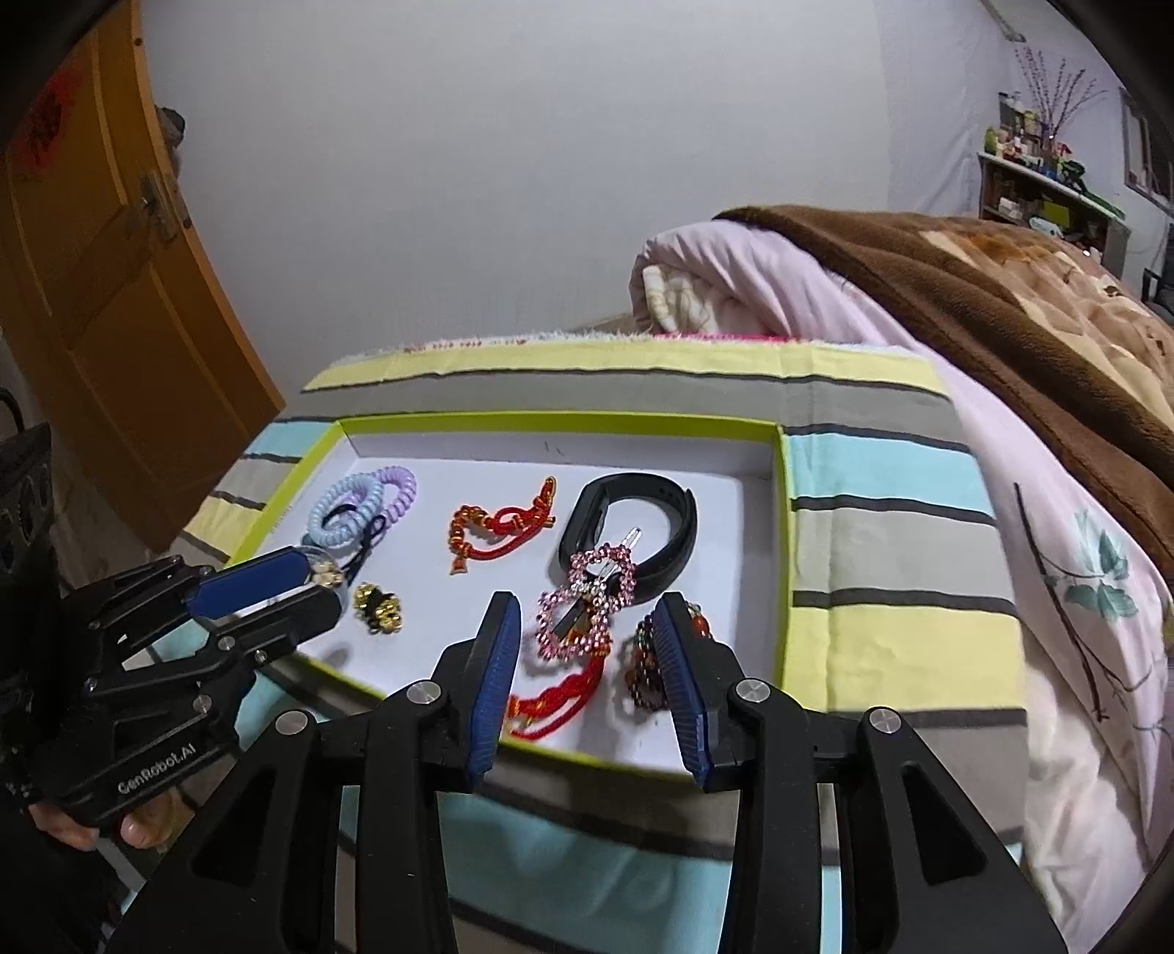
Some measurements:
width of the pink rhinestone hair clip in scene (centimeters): 3
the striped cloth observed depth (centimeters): 12
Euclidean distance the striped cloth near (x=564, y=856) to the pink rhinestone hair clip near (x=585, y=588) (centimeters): 10
